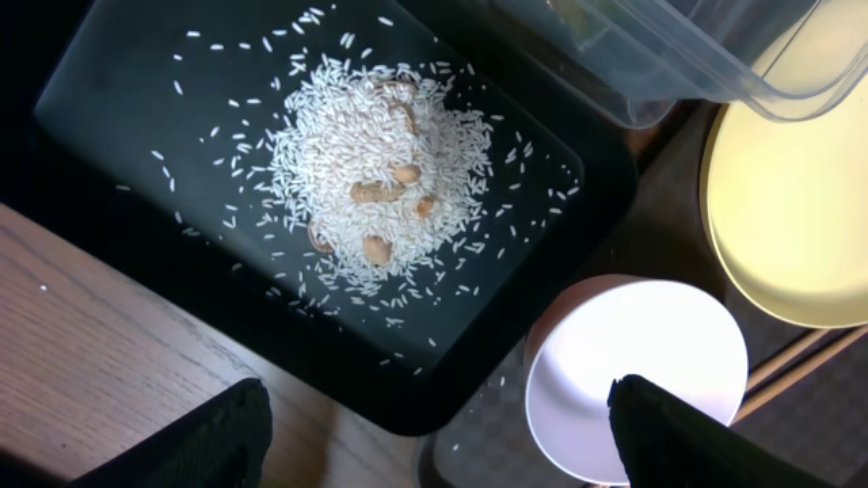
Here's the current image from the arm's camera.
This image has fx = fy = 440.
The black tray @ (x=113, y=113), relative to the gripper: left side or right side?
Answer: left
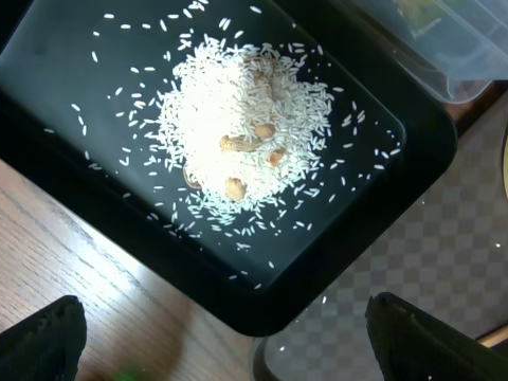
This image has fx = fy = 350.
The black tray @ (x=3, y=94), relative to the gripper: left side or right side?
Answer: left
